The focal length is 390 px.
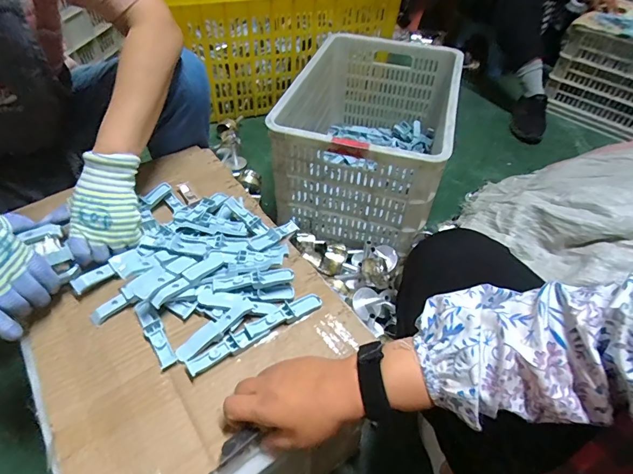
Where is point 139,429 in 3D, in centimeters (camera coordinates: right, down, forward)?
(-17.7, 19.3, 39.2)

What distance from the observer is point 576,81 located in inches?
51.87

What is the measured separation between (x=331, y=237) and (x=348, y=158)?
0.798ft

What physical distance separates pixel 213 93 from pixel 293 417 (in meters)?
1.166

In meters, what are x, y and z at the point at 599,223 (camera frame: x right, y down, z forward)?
(0.453, -0.022, 0.629)

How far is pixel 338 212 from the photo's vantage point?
0.889 metres

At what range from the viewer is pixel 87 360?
0.441m

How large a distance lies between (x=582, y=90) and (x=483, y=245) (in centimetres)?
122.9

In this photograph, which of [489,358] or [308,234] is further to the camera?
[308,234]

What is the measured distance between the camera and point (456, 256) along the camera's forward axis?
426mm

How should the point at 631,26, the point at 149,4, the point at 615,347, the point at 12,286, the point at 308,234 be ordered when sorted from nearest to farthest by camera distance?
1. the point at 615,347
2. the point at 12,286
3. the point at 149,4
4. the point at 308,234
5. the point at 631,26

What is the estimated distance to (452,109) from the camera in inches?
32.75

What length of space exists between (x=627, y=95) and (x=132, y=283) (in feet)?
5.002

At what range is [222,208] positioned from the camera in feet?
1.912

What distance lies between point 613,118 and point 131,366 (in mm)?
1557

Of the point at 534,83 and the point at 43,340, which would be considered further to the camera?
the point at 534,83

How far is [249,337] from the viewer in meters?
0.454

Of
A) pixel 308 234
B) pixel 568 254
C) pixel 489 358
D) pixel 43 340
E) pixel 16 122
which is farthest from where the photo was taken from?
pixel 308 234

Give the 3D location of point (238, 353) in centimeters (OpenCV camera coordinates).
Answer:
(-8.9, 13.2, 44.7)

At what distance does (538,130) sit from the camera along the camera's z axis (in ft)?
4.568

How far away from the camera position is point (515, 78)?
132.6 cm

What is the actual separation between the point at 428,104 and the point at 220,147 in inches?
24.71

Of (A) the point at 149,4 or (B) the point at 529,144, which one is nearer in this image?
(A) the point at 149,4
